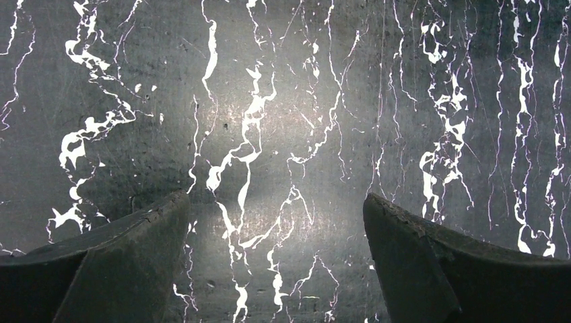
Input: is the spot at (196, 102) behind the spot at (340, 137) depth-wise
(yes/no)
Output: No.
Input: In this image, is the spot at (460, 81) over 200 millimeters away from the camera? (yes/no)
Output: Yes.
Input: Estimate the camera's range to the spot at (387, 91). Report lengths in mm. Roughly is fine.
Output: 286 millimeters.
Input: The spot at (493, 53) is it farther from camera than the spot at (247, 117)? (yes/no)
Output: Yes.
Input: How far back from the lens is the spot at (384, 194)? Report lengths in mm. Roughly is fine.
Output: 291 millimeters.
Input: From the spot at (247, 117), how far is the spot at (340, 137)? Report lengths in mm. Roughly is fine.
Output: 90 millimeters.
Input: What is the distance between the spot at (493, 53) and the spot at (196, 102), measured point to point? Report lengths in mm. Roughly is fine.
Output: 327 millimeters.
